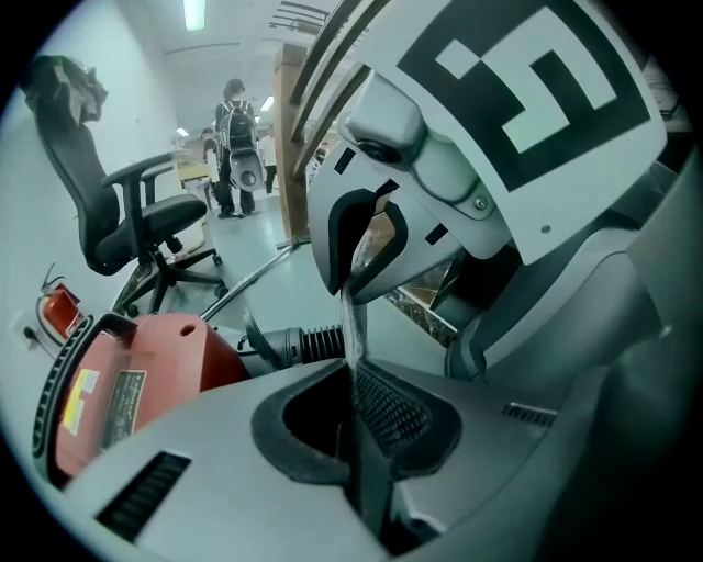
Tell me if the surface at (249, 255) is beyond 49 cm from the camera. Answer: Yes
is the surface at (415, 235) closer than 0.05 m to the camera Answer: No
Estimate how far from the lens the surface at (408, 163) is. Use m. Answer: 0.074 m
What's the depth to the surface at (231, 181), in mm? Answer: 1561 mm
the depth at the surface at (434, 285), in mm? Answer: 549 mm
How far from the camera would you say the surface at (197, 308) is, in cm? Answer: 63.2 cm
